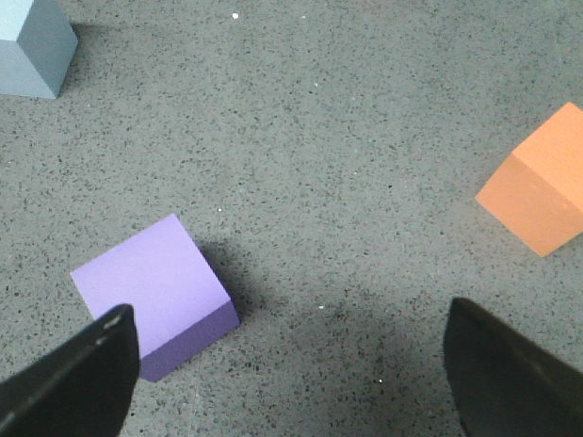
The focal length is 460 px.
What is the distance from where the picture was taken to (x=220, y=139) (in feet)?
1.134

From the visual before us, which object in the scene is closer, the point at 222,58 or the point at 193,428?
the point at 193,428

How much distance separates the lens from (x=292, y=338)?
11.35 inches

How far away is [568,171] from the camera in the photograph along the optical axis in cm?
27.2

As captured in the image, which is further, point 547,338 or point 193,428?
point 547,338

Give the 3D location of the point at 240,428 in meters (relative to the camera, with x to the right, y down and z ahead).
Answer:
(-0.029, 0.119, 0.267)

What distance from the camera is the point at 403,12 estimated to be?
1.327ft

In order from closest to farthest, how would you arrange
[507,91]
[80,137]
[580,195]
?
[580,195] < [80,137] < [507,91]

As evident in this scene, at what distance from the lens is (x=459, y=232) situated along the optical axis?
320mm

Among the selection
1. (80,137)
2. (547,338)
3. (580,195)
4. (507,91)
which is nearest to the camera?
(580,195)

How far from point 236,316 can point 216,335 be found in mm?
18

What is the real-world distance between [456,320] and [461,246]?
220 millimetres

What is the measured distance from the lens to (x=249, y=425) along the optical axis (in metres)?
0.268

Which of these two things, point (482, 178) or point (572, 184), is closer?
point (572, 184)

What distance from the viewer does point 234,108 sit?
0.357m

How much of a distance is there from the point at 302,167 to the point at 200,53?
0.135m

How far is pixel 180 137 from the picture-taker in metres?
0.346

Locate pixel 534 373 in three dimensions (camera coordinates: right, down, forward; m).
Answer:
(0.042, 0.027, 0.082)

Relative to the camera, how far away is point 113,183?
1.078ft

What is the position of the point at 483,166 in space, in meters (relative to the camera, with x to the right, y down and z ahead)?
(0.141, -0.038, 0.342)

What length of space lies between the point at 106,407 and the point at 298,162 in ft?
0.845

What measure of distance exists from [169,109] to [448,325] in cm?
29.6

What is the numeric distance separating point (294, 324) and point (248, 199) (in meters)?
0.093
